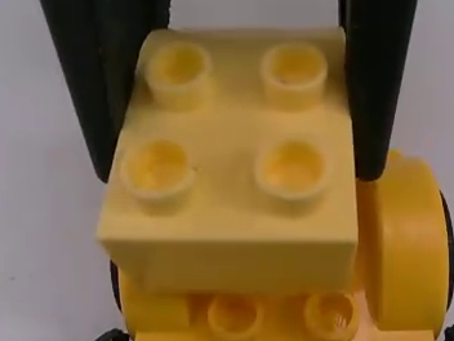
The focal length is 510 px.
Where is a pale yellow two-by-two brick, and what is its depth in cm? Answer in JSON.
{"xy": [231, 226], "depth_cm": 6.2}
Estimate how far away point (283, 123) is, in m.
0.069
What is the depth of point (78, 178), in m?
0.127
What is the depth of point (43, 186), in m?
0.126
